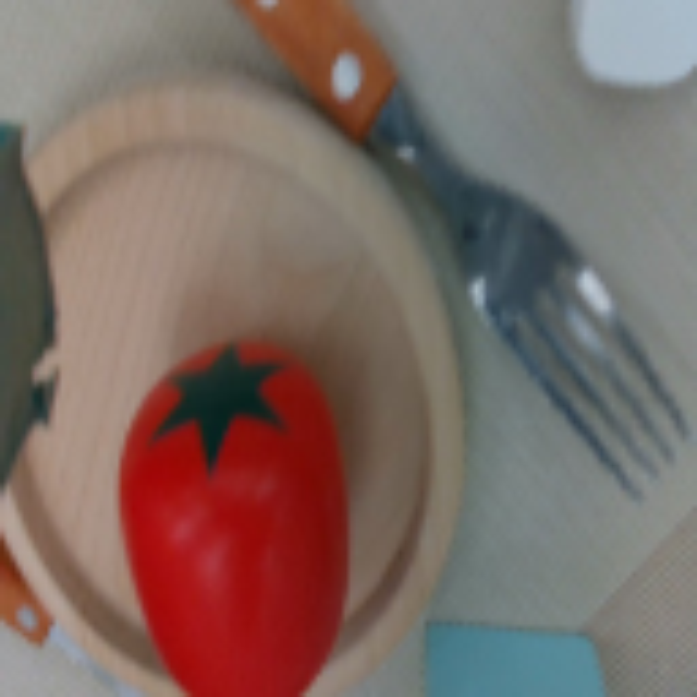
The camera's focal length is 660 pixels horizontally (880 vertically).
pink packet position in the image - pink packet not found
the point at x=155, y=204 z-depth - 16.5 centimetres
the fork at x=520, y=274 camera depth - 16.8 centimetres
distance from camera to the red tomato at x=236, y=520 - 14.0 centimetres
